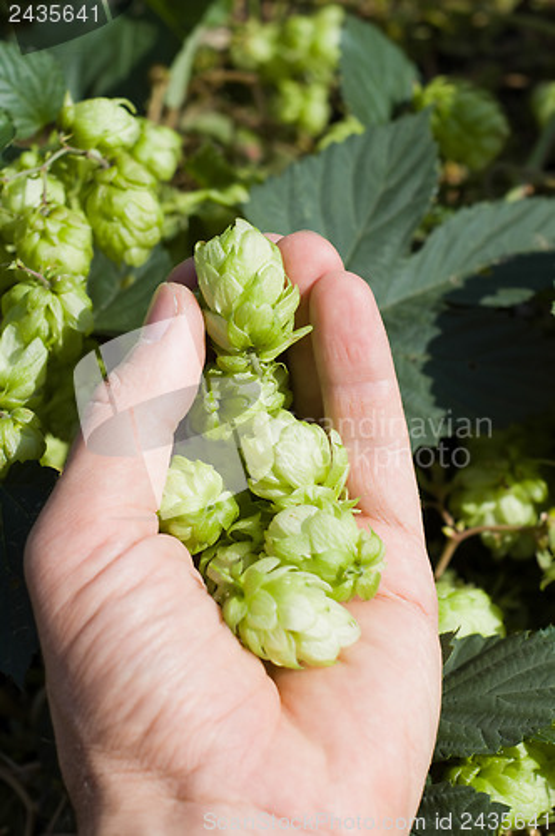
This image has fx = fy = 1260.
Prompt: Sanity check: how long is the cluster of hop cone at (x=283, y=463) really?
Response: 3.9in

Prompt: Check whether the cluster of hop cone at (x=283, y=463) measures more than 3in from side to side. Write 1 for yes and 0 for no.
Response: 0

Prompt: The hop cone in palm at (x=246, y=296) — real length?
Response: 1.2in

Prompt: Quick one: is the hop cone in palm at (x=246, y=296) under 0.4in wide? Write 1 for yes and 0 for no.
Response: 0

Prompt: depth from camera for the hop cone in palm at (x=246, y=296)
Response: 11.2in

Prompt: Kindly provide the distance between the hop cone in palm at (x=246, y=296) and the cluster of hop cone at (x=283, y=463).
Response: 1.5in

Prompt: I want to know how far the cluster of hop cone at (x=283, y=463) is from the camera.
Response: 11.3in

